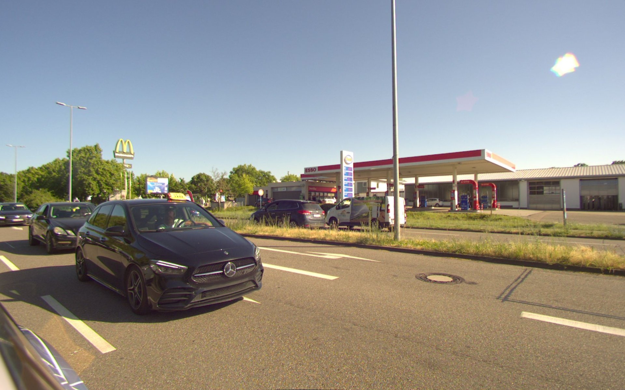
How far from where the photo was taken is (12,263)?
26.5 ft

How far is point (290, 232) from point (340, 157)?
19859 mm

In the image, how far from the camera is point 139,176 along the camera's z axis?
7833 centimetres

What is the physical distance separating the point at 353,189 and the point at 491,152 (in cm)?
1424

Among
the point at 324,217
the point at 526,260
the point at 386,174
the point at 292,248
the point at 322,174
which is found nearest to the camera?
the point at 526,260

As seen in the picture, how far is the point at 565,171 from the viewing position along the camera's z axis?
49329mm

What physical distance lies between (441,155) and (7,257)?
33360 mm

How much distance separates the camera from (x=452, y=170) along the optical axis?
138ft

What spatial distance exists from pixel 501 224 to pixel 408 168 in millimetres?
17120

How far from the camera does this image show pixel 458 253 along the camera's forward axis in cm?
808

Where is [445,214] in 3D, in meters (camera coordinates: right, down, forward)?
(13.08, 1.88, 30.74)

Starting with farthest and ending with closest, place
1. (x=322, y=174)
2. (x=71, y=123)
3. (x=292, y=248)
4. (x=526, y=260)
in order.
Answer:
(x=322, y=174), (x=71, y=123), (x=292, y=248), (x=526, y=260)

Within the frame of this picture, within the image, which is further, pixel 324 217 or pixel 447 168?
pixel 447 168

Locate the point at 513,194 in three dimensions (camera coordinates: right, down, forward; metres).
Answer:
(31.15, 0.09, 49.08)

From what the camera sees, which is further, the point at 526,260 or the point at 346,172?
the point at 346,172

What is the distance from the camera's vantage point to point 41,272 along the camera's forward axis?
6.98 meters

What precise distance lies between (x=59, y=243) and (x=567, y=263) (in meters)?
12.6

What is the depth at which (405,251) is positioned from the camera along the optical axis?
891 cm

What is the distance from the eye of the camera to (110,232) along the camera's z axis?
454 centimetres

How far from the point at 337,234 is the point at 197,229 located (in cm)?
650

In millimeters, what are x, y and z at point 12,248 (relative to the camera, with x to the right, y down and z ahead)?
(-9885, 1767, 10874)

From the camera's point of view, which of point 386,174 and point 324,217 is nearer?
point 324,217

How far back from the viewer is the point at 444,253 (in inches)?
324
